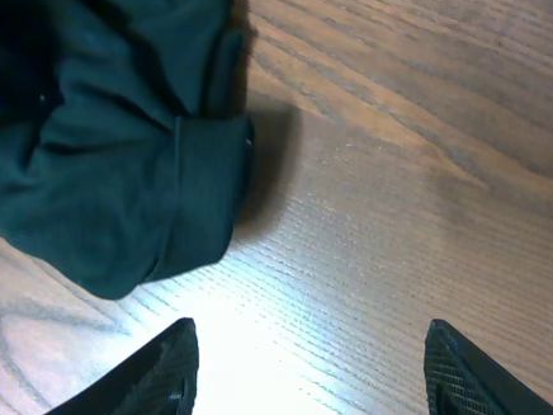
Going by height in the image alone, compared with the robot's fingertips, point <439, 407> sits lower.
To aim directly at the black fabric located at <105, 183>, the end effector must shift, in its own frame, down.
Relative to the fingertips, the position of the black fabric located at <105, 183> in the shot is higher.
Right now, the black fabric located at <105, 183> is 19.9 cm from the gripper tips.
